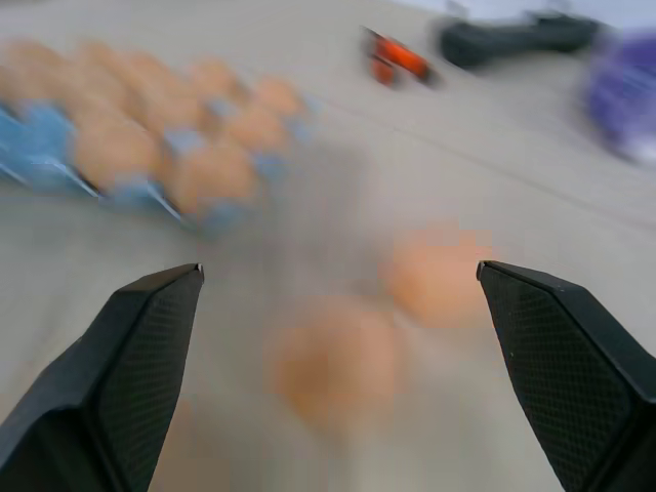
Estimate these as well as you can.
Measured point to point, the surface at (x=157, y=176) and the surface at (x=177, y=111) are 5.6 cm apart.
Measured point to point, the surface at (x=75, y=176) and the surface at (x=24, y=111) are 7.2 cm apart.
Measured point to point, the surface at (x=560, y=362) and the surface at (x=567, y=384) are 0.4 cm apart.
Out of the surface at (x=157, y=176) and the surface at (x=560, y=362), the one further from the camera is the surface at (x=157, y=176).
Looking through the camera, the surface at (x=525, y=344) is about 8.0 cm away.
